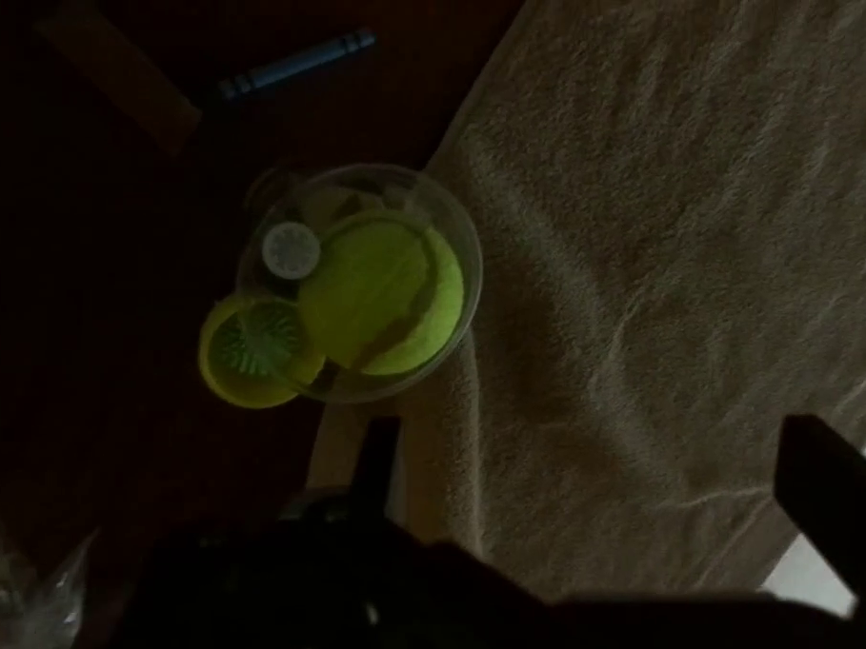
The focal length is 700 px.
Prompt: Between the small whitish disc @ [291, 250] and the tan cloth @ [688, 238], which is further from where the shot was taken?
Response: tan cloth

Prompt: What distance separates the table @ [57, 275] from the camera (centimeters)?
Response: 32

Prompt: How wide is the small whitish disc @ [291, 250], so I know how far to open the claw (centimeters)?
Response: 2

